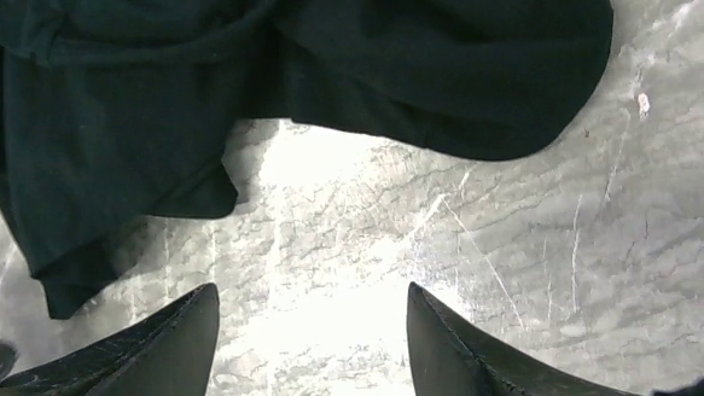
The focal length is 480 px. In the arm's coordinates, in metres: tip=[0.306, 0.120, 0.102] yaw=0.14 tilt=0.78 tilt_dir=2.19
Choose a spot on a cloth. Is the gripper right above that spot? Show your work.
Cloth: pixel (96, 75)
Where the gripper would land: (396, 243)
Gap right in the image: about -0.123 m
Gap up in the image: about 0.078 m
Image right, in the arm's axes = (cos(yaw), sin(yaw)) = (cos(0.14), sin(0.14)) = (0.990, 0.140)
Image up, in the arm's axes = (-sin(yaw), cos(yaw)) = (-0.140, 0.990)
Move = gap right * image right + gap up * image up = -0.123 * (0.990, 0.140) + 0.078 * (-0.140, 0.990) = (-0.133, 0.060) m
Goal = tip + move = (0.306, 0.120) + (-0.133, 0.060) = (0.173, 0.180) m
Length of the move = sqrt((-0.133)^2 + 0.060^2) = 0.146 m
Lined up (within 0.02 m)? 0.146 >= 0.02, so no
